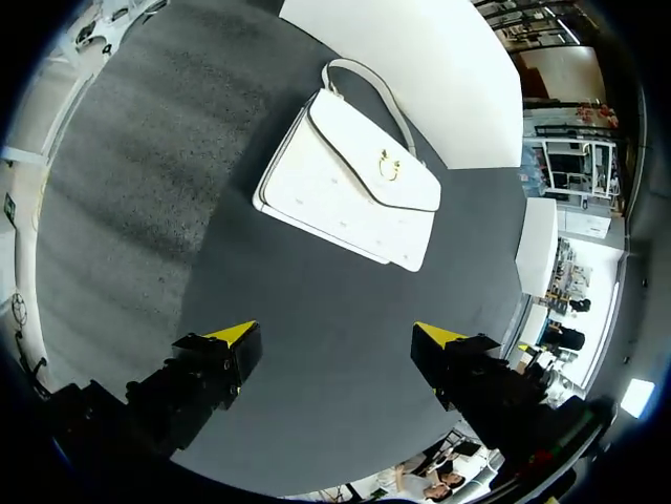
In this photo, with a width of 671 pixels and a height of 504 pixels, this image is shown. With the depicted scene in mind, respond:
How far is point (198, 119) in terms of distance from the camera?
170 millimetres

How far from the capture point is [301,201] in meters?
0.175

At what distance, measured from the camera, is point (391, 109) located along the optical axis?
10.53 inches

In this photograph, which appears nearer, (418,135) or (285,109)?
(285,109)

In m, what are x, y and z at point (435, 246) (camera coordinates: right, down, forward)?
(0.177, -0.007, 0.365)

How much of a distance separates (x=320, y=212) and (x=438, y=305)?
34.0 centimetres

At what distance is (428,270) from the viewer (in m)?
0.366

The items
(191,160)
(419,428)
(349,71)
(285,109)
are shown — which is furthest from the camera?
(419,428)

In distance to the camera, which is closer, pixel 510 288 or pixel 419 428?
pixel 419 428

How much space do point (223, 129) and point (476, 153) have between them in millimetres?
340

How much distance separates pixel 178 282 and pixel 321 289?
0.560 feet

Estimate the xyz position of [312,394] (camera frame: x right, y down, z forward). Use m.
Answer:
(-0.035, 0.228, 0.298)

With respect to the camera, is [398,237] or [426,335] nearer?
[426,335]

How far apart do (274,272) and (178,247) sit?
0.111 meters

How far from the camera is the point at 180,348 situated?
6.1 centimetres

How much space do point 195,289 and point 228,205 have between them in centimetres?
9.7

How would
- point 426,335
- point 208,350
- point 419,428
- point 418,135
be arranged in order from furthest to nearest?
point 419,428
point 418,135
point 426,335
point 208,350

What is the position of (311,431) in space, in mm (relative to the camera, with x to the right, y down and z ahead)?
(-44, 340, 315)

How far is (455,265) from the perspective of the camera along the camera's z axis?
0.409 meters

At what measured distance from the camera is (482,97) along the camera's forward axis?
0.559 feet

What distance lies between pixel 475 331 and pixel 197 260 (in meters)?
0.698

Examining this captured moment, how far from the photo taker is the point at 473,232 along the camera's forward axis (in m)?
0.427

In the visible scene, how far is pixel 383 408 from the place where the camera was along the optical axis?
15.57 inches
